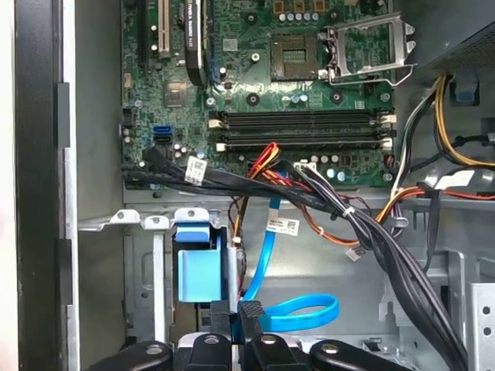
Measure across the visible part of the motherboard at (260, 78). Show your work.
Real size: about 23.0 cm
Edge pixels: (122, 78), (383, 78)
Apparent size = 383 - 122 = 261 px
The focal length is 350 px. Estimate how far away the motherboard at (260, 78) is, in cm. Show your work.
Depth = focal length * real size / apparent size = 350 * 23.0 / 261 = 30.8 cm
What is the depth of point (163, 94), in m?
0.319
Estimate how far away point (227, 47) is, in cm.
31.9
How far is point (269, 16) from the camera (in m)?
0.317
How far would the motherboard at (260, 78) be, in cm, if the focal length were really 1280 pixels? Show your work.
Depth = focal length * real size / apparent size = 1280 * 23.0 / 261 = 112.8 cm
